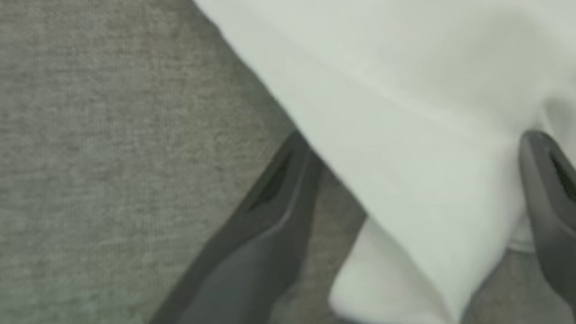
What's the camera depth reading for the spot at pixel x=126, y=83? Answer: Around 10.2 centimetres.
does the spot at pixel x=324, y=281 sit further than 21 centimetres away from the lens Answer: Nope.
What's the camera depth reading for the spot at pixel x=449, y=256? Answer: Around 8.4 centimetres.
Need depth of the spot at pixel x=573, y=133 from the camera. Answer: Around 9.6 centimetres.
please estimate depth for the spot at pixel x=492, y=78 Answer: Around 9.8 centimetres.
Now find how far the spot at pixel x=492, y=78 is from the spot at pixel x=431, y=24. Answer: Around 1.8 centimetres.
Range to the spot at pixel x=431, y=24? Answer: Around 10.2 centimetres.
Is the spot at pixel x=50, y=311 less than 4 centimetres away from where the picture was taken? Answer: Nope.
